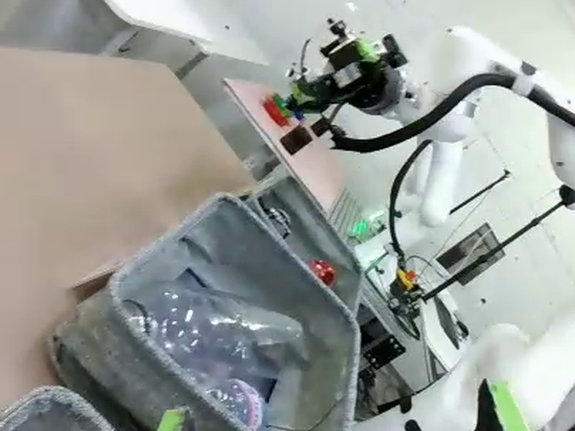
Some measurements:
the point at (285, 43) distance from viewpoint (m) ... 3.30
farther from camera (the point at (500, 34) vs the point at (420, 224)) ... point at (500, 34)
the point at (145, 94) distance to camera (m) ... 0.80
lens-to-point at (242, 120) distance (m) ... 3.34
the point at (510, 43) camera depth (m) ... 3.04
